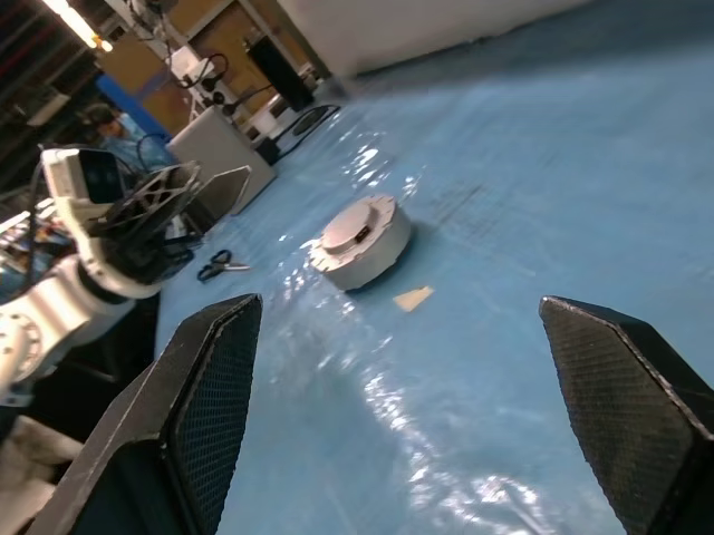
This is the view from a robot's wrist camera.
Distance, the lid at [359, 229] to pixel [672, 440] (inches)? 11.3 inches
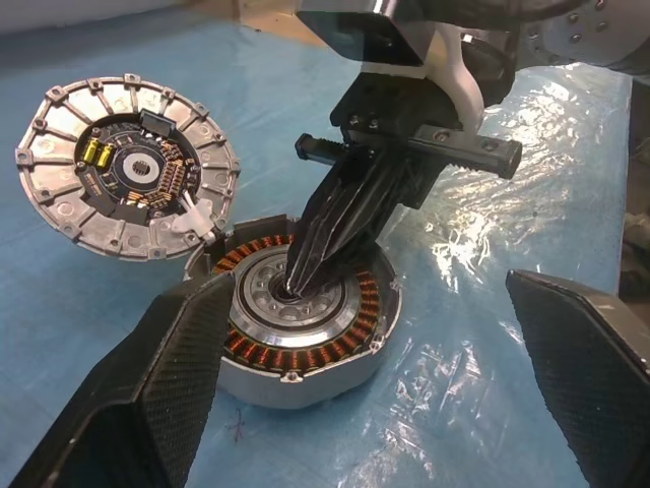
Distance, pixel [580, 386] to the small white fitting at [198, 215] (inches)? 5.4 inches
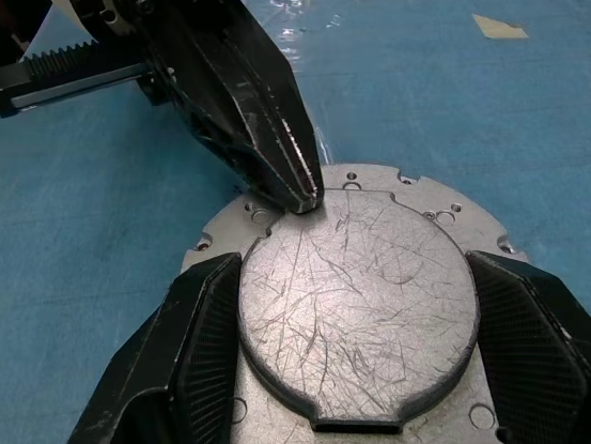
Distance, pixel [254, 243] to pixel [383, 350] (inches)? 1.5 inches
